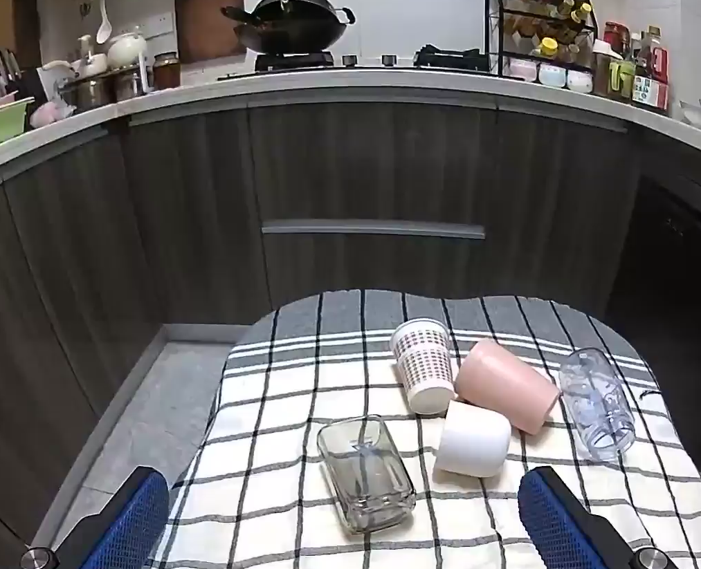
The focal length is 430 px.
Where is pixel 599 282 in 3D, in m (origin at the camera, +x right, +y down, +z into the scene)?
(0.721, -0.030, 1.084)

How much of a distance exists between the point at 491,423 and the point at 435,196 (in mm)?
773

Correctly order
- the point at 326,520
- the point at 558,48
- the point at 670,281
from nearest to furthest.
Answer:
the point at 326,520, the point at 670,281, the point at 558,48

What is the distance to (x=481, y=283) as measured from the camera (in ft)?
3.747

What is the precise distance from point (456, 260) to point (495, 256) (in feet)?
0.352

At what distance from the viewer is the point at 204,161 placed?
1042mm

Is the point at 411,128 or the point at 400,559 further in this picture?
the point at 411,128

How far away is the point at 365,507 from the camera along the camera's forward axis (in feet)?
0.985

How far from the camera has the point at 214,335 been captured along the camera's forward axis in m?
1.330

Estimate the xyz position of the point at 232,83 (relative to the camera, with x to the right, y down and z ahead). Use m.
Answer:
(-0.277, -0.495, 0.916)

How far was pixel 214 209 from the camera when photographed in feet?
3.652

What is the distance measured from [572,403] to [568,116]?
783 mm

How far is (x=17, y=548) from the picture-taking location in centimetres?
54.4

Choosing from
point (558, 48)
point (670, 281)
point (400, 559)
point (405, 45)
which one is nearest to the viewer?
point (400, 559)

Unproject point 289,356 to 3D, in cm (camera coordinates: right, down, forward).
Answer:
(-8.0, 9.4, 54.7)

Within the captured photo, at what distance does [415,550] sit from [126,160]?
3.837 feet

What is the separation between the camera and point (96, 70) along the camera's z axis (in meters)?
1.250

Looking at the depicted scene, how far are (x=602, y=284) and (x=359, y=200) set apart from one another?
28.99 inches

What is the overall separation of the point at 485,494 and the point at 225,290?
1035mm

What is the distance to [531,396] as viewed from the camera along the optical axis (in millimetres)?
401

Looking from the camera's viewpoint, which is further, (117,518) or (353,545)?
(353,545)

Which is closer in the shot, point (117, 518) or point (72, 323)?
point (117, 518)

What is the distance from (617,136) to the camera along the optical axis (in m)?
0.884
